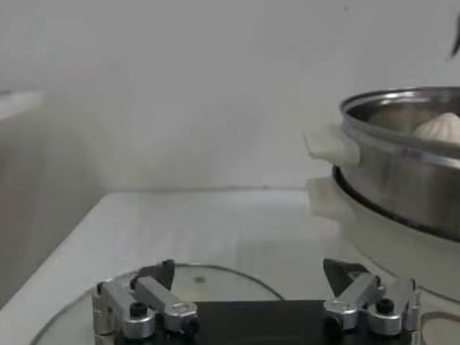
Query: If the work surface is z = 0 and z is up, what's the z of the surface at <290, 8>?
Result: 32.5 centimeters
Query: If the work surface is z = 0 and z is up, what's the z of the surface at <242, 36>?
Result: 28.4 centimeters
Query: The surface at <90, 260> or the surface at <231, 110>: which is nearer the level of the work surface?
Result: the surface at <90, 260>
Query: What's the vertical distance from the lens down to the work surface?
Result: 30.1 centimeters
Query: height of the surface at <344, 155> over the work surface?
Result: 18.8 centimeters
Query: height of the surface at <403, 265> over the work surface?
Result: 10.9 centimeters
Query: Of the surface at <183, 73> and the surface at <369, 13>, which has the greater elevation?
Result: the surface at <369, 13>
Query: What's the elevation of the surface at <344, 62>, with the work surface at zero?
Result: 23.7 centimeters
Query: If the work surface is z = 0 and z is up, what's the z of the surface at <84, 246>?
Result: 0.0 centimeters
